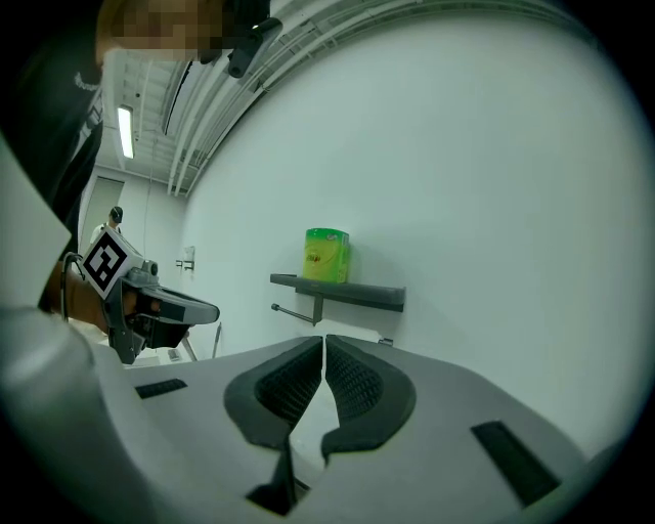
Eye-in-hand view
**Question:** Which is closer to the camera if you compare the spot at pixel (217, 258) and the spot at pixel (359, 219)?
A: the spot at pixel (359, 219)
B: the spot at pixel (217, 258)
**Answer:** A

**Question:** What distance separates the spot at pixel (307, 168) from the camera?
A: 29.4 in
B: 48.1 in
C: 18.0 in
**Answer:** C

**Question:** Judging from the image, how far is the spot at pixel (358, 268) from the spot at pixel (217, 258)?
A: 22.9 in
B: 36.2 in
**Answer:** B

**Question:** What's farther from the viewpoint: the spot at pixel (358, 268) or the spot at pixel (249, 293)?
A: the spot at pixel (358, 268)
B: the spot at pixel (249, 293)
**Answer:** B

